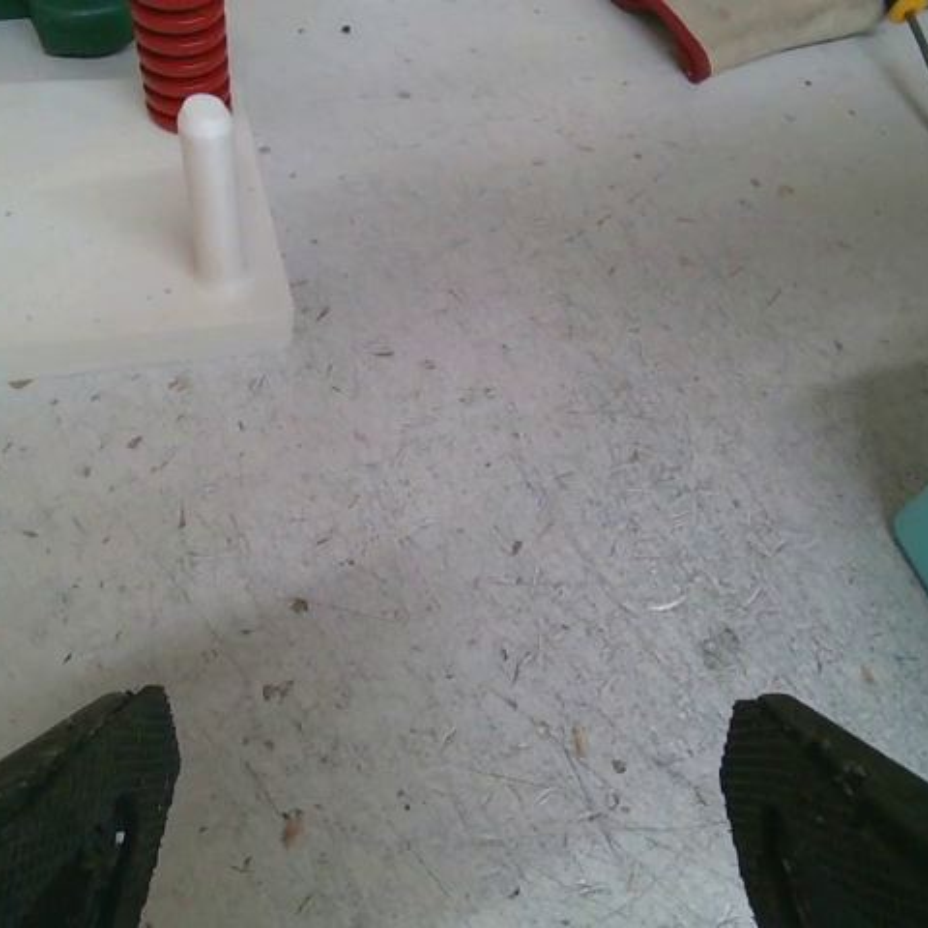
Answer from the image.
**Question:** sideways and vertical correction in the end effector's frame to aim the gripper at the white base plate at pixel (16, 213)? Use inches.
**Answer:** It's 5.6 in to the left and 1.7 in up.

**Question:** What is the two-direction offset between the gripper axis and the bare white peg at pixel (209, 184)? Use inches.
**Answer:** The sideways and vertical offset from the gripper's axis to the bare white peg at pixel (209, 184) is 2.6 in to the left and 2.2 in up.

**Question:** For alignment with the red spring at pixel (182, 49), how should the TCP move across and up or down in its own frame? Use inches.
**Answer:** The in-plane displacement from the gripper axis to the red spring at pixel (182, 49) amounts to 3.5 in to the left and 3.6 in up.

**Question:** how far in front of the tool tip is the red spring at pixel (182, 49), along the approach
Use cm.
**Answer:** Roughly 19.9 cm ahead of the tips.

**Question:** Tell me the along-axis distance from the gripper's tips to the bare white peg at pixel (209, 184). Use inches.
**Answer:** Looks like 5.4 in.

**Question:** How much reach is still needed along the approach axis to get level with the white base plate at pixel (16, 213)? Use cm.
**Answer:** Around 17.8 cm to go.

